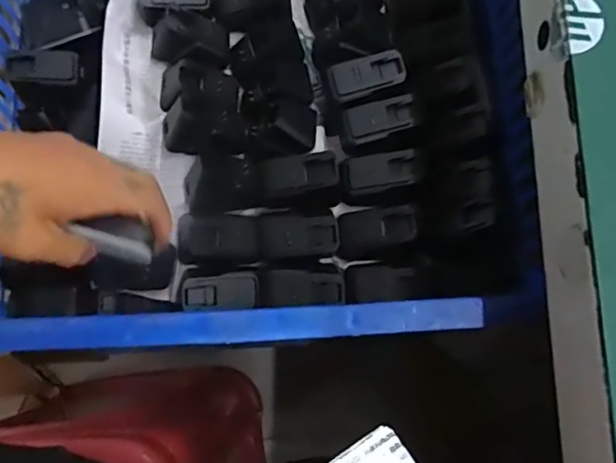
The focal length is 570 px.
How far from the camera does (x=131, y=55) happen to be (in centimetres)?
51.2

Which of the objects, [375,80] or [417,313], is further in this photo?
[375,80]

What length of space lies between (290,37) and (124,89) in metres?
0.152

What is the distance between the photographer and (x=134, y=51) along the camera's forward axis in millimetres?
515

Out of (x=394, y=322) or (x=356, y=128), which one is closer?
(x=394, y=322)

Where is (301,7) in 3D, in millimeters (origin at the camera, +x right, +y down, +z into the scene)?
(-6, -214, 543)

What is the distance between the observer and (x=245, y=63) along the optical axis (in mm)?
514

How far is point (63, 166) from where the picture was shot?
0.321m

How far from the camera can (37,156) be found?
316 millimetres

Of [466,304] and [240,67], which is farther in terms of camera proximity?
[240,67]

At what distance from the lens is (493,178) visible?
0.465m

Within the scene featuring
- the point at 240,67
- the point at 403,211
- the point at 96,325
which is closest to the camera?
the point at 96,325

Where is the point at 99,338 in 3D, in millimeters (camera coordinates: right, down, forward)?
(-126, 64, 340)

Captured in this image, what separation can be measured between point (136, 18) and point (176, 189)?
0.173 meters

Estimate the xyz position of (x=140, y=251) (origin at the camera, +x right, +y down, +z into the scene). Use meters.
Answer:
(-0.107, 0.013, 0.360)

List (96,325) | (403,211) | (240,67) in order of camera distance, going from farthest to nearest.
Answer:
1. (240,67)
2. (403,211)
3. (96,325)

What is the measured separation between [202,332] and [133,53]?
29.7 cm

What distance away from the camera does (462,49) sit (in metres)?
0.497

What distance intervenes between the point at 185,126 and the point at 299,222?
12.4cm

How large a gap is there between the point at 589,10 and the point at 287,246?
0.851ft

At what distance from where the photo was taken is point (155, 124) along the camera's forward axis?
49.7 centimetres

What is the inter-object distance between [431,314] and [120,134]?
0.299 metres

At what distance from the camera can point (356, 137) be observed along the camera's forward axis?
0.476m
